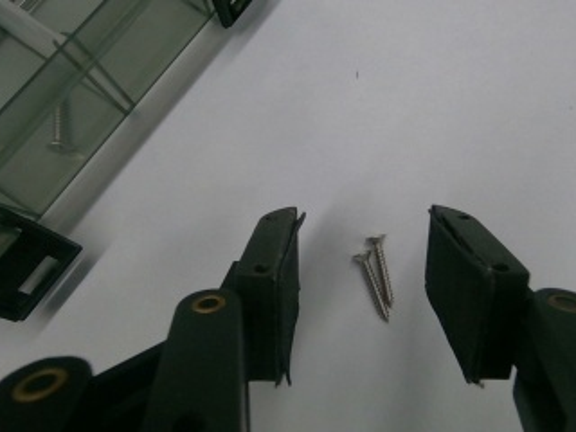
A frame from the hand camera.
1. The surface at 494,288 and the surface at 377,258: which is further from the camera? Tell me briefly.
Looks like the surface at 377,258.
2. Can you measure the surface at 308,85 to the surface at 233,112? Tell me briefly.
It's about 3.0 centimeters.
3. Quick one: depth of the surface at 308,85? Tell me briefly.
Roughly 14.5 centimeters from the viewpoint.
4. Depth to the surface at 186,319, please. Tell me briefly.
It's roughly 6.7 centimeters from the lens.
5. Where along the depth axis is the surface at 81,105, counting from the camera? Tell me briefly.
I'd say 12.5 centimeters.
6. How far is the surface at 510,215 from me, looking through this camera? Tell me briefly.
13.2 centimeters, roughly.
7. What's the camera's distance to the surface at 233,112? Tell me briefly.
Roughly 14.4 centimeters from the viewpoint.
